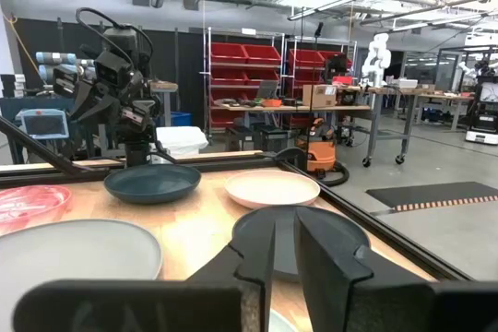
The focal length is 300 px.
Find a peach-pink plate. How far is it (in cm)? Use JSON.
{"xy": [261, 188], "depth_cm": 65.1}
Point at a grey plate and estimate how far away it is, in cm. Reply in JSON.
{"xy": [80, 249], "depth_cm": 40.1}
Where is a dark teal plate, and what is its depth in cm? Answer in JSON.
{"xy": [156, 183], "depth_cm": 63.6}
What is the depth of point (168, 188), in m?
0.61
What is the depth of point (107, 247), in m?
0.41
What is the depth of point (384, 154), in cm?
416.6
